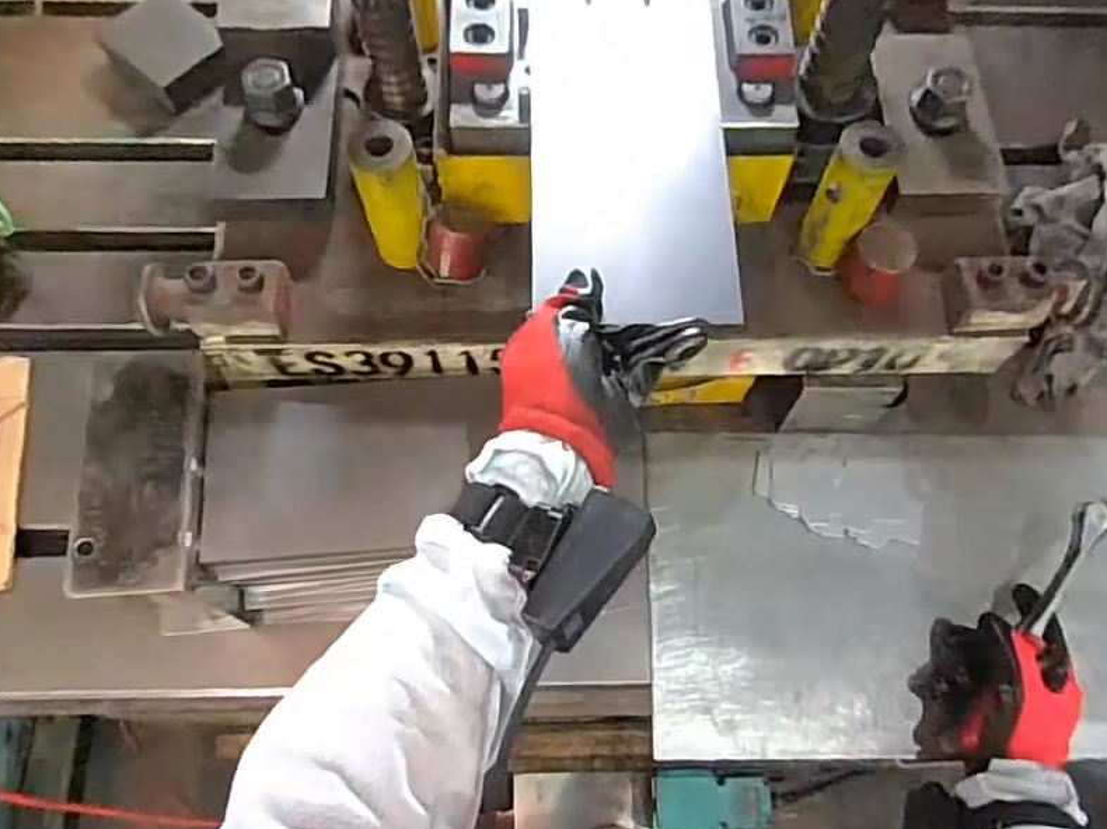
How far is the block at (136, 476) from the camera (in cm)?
51.2
